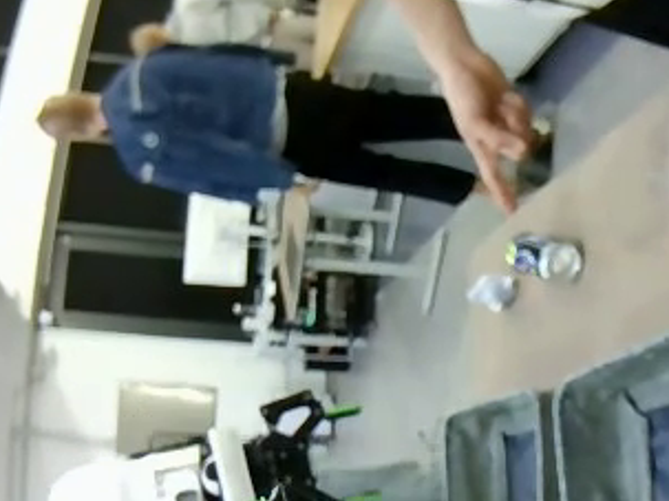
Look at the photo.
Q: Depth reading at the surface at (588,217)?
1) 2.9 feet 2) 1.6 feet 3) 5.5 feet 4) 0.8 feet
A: 1)
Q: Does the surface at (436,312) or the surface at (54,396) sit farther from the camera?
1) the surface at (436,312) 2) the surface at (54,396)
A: 2)
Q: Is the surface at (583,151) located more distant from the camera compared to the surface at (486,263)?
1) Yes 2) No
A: 1)
